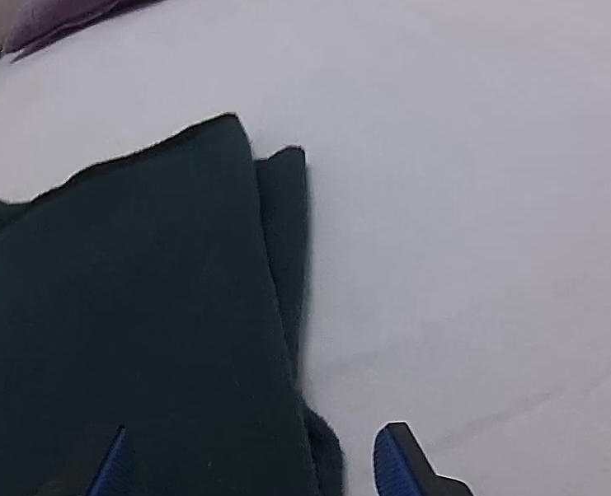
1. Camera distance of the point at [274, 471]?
12.1 centimetres.
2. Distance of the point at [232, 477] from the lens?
12.1 centimetres.
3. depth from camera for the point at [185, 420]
13.5 centimetres.
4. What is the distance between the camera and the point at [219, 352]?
14.8 centimetres.
